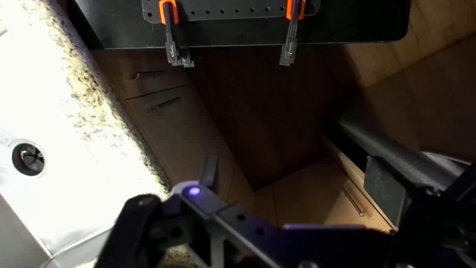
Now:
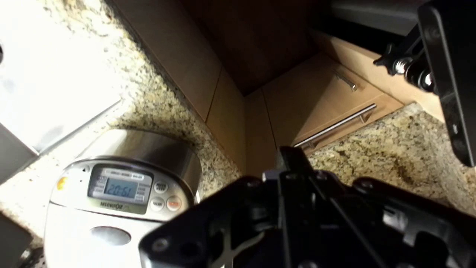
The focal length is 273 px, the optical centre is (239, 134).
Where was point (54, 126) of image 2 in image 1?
[73, 231]
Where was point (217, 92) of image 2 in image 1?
[229, 200]
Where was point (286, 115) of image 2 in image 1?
hidden
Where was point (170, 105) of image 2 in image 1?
hidden
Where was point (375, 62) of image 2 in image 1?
hidden
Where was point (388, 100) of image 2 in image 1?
hidden
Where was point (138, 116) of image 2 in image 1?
hidden
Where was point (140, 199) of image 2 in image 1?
out of view
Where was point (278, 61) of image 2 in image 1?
[288, 158]
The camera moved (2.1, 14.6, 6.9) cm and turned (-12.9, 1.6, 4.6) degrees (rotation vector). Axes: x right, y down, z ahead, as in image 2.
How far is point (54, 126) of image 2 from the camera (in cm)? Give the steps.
In image 1: (73, 231)
Lens distortion: small
Corrected for the turn = (73, 231) rotated by (12.9, -1.6, -4.6) degrees = (78, 179)
Parallax in y = 179 - 126 = 53 px
Pixels from centre = 179 - 134 = 45 px
Depth = (focal length * move down - pixels from centre * move ahead) / parallax = (273 * 14.6 - 45 * 6.9) / 53 = (3985.8 - 310.5) / 53 = 3675.3 / 53 = 69.3 cm
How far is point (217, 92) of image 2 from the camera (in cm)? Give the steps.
In image 1: (229, 200)
Lens distortion: small
Corrected for the turn = (229, 200) rotated by (12.9, -1.6, -4.6) degrees = (224, 138)
Parallax in y = 138 - 92 = 46 px
Pixels from centre = 138 - 134 = 4 px
Depth = (focal length * move down - pixels from centre * move ahead) / parallax = (273 * 14.6 - 4 * 6.9) / 46 = (3985.8 - 27.6) / 46 = 3958.2 / 46 = 86.0 cm
